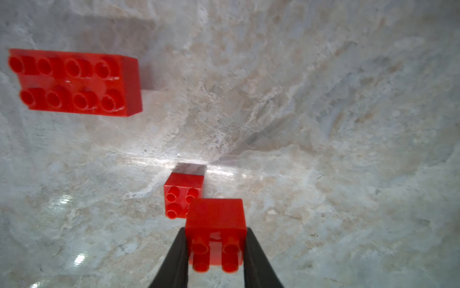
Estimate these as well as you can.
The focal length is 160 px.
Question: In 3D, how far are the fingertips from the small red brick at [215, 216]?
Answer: The small red brick at [215, 216] is 0.7 in away.

